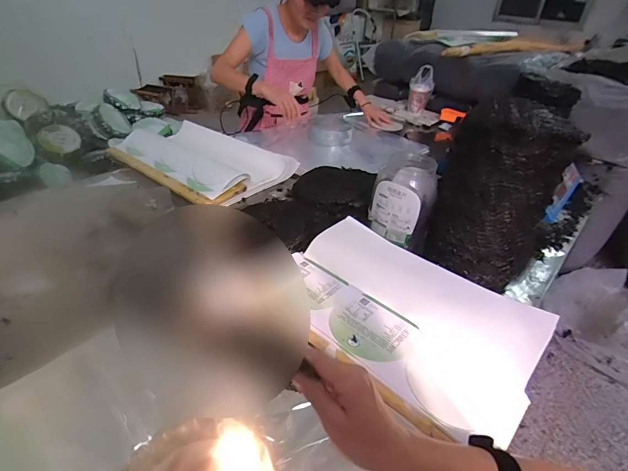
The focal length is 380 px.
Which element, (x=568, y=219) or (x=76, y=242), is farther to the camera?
(x=568, y=219)

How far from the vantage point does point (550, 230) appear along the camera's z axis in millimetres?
1039

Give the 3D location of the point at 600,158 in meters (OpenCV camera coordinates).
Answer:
(1.140, -0.308, 1.493)

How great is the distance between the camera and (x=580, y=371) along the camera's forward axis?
1442 millimetres

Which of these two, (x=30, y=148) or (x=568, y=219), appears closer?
(x=568, y=219)

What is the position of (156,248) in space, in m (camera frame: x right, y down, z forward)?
(-0.365, 0.030, 0.868)

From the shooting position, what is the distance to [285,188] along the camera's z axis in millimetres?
1146

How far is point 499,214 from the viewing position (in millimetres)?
723

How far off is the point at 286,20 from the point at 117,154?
0.795 metres

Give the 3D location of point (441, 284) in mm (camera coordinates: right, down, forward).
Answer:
(254, 97, 748)

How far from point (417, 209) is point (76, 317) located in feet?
2.378

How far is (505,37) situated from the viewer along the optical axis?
201.0cm

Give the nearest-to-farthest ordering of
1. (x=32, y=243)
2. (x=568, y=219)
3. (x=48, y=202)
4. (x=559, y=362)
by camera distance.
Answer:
1. (x=32, y=243)
2. (x=48, y=202)
3. (x=568, y=219)
4. (x=559, y=362)

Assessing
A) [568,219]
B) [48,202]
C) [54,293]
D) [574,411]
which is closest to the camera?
[54,293]

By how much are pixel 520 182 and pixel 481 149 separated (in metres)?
0.092

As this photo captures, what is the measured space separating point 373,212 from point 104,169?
1241mm

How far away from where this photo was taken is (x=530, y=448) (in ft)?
3.924

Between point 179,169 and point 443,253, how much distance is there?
2.533ft

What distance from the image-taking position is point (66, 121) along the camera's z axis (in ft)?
5.116

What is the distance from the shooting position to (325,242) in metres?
0.868

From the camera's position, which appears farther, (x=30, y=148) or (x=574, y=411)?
(x=30, y=148)

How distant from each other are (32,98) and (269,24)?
1102mm

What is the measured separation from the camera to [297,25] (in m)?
1.402
